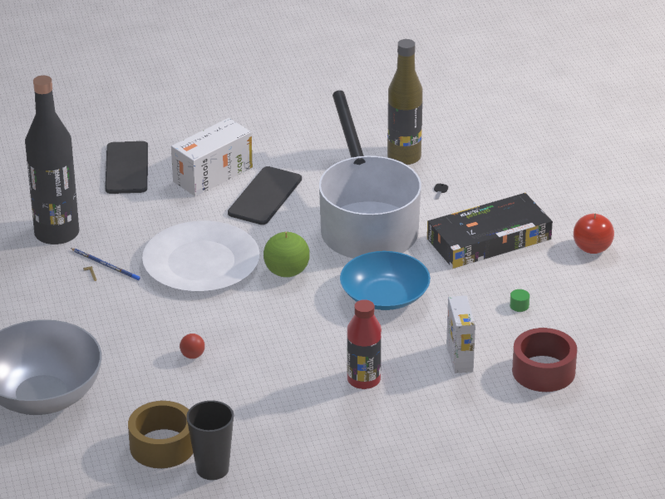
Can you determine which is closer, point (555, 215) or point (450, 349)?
point (450, 349)

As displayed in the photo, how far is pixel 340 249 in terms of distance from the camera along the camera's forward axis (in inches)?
147.44

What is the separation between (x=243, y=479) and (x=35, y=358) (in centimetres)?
42.3

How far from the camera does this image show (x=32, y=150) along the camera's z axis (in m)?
3.672

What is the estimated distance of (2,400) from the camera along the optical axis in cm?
336.8

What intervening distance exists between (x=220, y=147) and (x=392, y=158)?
12.26 inches

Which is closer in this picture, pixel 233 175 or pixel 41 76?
pixel 41 76

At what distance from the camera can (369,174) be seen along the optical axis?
3833 millimetres

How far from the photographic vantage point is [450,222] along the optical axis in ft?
12.325

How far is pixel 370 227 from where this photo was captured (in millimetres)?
3696

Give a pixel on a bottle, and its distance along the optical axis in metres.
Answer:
(51, 170), 3.687 metres

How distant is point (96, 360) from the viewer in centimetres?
345.5

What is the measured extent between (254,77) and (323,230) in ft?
1.732

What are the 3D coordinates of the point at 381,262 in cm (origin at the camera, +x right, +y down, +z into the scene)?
(8.1, 2.1, 370.0)

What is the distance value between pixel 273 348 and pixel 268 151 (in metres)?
0.551

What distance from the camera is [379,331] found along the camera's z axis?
342.7 centimetres

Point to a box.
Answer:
(489,229)

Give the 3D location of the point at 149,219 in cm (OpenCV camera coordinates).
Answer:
(-31.1, -5.0, 383.2)
